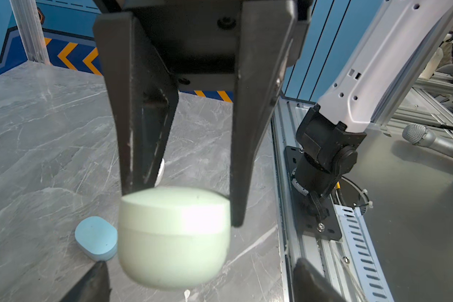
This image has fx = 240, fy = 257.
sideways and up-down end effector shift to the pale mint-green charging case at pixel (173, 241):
left by 1 cm, up by 3 cm
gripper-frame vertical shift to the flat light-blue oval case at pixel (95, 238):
down by 17 cm
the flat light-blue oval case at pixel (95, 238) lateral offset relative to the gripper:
left by 13 cm
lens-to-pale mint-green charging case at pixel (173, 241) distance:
7 cm
